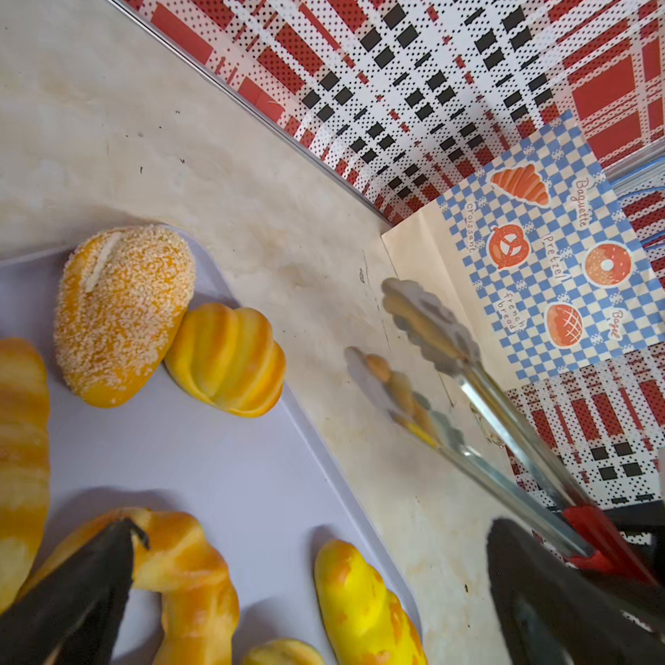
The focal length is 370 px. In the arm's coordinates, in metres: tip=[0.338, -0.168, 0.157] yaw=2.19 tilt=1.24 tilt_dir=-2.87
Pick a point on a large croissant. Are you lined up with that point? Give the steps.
Large croissant: pixel (183, 569)
Going straight down, the gripper lands at: (87, 582)
Offset right in the image ~ 0.035 m
Offset up in the image ~ 0.004 m
Image right, in the arm's axes = (cos(yaw), sin(yaw)) = (cos(2.19), sin(2.19)) = (-0.580, 0.814)
Image up, in the arm's axes = (-sin(yaw), cos(yaw)) = (-0.814, -0.580)
Move = offset right * image right + offset up * image up = 0.035 * (-0.580, 0.814) + 0.004 * (-0.814, -0.580) = (-0.024, 0.026) m
New position = tip + move = (0.338, -0.168) + (-0.024, 0.026) = (0.314, -0.142) m
Length of the move = sqrt((-0.024)**2 + 0.026**2) = 0.035 m
Lined up (within 0.02 m)? 0.035 >= 0.02, so no
